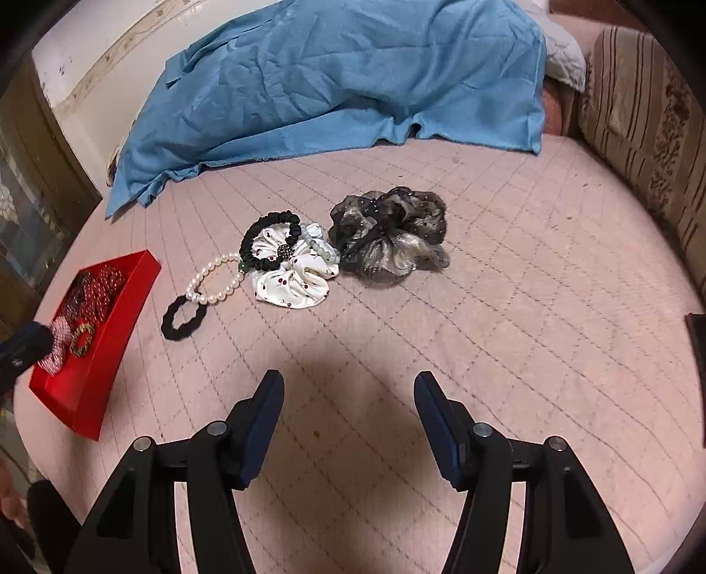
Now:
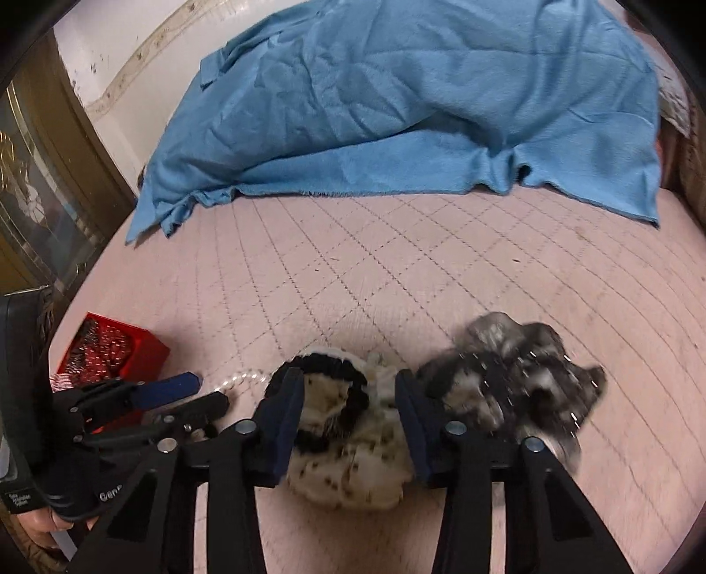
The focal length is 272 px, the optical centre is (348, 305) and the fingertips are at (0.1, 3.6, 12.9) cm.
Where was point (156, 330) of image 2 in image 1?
[152, 251]
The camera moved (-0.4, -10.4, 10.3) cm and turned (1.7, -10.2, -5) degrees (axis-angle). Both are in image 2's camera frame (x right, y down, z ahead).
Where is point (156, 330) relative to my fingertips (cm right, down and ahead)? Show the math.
Same point in image 1: (152, 251)
Lens distortion: too large to triangulate
Estimated depth ≈ 25.5 cm
Right of the camera ≈ -22.1 cm
Down from the camera ≈ 2.9 cm
From the fingertips = (right, down, depth) - fingertips = (-22.1, 2.9, 25.5) - (0.1, 3.6, 12.9) = (-22.2, -0.7, 12.6) cm
Would the fingertips close on that exact spot? no
